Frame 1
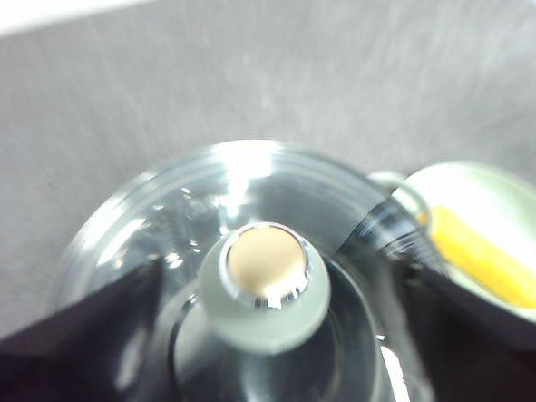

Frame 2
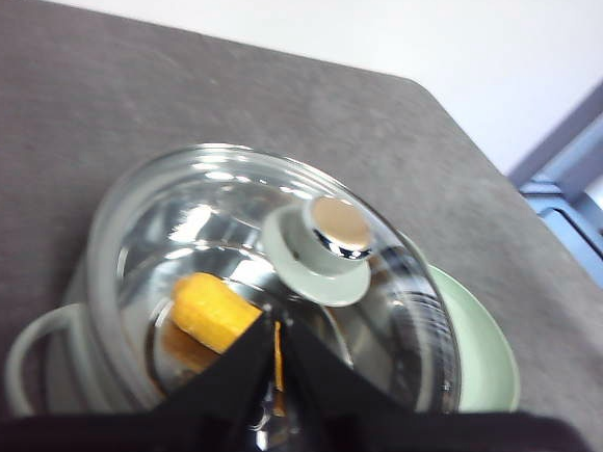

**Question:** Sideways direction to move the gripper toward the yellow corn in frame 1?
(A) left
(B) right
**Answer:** (B)

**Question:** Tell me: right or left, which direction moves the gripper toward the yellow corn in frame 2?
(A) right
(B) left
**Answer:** (B)

